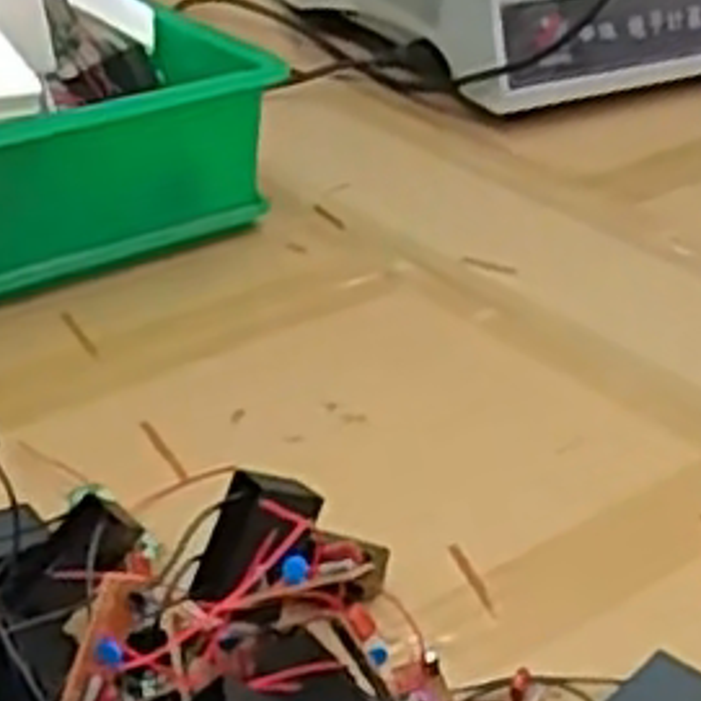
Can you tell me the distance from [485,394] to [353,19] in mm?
483

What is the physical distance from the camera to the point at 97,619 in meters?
0.424

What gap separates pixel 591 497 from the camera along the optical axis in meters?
0.623

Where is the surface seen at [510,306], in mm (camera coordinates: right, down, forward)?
(84, -23, 781)

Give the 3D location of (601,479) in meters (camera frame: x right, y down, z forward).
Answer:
(0.108, 0.056, 0.638)

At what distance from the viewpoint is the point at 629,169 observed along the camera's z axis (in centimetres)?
96.0

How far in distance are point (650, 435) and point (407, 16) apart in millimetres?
487

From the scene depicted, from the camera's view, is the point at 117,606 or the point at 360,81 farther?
the point at 360,81

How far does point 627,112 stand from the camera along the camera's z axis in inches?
40.96

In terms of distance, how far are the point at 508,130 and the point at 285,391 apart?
0.390 meters

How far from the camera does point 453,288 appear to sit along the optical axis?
2.579ft

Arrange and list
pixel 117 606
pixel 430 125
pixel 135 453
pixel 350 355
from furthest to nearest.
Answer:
pixel 430 125 > pixel 350 355 > pixel 135 453 > pixel 117 606

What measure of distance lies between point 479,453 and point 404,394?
57 millimetres

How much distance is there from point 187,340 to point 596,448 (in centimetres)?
20.4

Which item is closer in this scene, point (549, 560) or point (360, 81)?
point (549, 560)

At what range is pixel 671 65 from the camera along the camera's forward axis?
3.528 ft

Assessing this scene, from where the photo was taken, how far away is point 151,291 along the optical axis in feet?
2.514

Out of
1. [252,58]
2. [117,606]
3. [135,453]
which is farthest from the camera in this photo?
[252,58]

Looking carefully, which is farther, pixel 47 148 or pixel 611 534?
pixel 47 148

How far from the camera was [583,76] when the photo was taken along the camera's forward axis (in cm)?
103.0

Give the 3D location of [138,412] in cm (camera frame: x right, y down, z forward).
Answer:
(-9.2, 2.7, 65.7)

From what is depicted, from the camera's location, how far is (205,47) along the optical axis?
831 millimetres

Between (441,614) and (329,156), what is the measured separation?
1.457 feet
